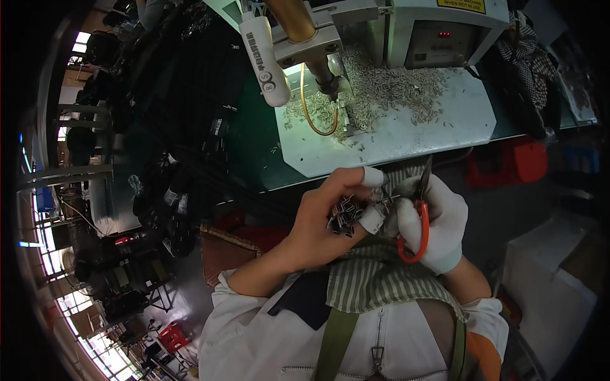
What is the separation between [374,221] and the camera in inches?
7.05

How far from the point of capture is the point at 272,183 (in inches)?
13.61

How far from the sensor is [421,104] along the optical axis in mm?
254

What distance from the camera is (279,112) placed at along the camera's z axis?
1.039ft

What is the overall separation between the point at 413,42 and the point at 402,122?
133mm

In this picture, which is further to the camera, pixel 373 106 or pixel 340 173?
pixel 373 106

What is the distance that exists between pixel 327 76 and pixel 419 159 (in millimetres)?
390

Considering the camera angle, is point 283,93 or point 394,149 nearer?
point 283,93

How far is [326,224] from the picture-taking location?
0.611ft

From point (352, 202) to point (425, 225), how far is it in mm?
76

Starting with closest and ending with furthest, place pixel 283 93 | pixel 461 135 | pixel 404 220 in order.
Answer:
pixel 283 93
pixel 404 220
pixel 461 135

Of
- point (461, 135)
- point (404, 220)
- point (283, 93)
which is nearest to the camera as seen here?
point (283, 93)

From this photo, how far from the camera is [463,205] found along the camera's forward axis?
15.0 cm

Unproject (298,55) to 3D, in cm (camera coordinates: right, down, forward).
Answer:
(-1.0, -7.8, 9.2)

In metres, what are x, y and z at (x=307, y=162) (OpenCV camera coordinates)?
(-0.015, -0.047, 0.312)

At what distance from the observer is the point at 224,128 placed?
340 mm

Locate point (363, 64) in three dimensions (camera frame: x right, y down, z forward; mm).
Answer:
(78, -212, 268)

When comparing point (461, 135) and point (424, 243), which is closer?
point (424, 243)

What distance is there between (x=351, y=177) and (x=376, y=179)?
2.1 cm

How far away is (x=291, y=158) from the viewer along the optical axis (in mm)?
317

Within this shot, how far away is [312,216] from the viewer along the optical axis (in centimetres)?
17.9

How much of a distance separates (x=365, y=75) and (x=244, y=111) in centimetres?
22.9

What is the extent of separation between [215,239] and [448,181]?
1271 mm
